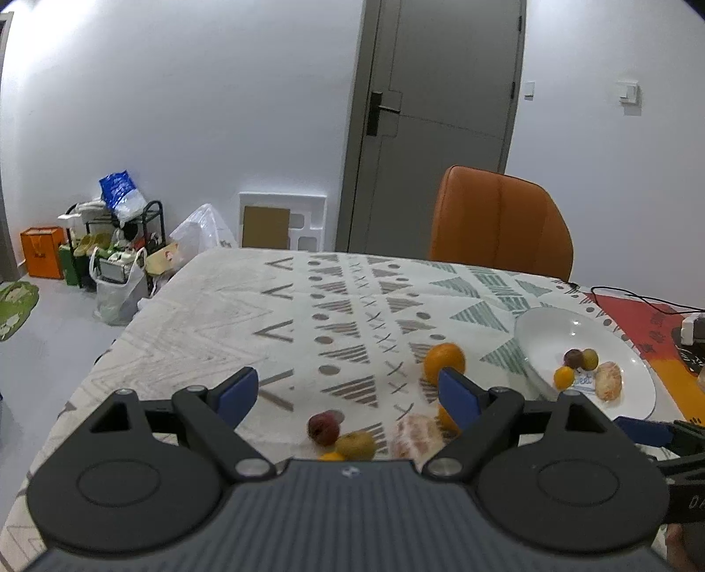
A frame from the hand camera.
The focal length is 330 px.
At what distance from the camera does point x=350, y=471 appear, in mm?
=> Approximately 58 millimeters.
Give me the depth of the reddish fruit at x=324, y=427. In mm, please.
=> It's about 219 millimeters away.
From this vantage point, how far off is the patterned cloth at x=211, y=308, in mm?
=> Its depth is about 355 millimeters.
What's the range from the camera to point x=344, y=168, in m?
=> The camera is 1.566 meters from point x=344, y=168.
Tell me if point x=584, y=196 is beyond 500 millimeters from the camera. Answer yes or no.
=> yes
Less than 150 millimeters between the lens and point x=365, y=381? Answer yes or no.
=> no
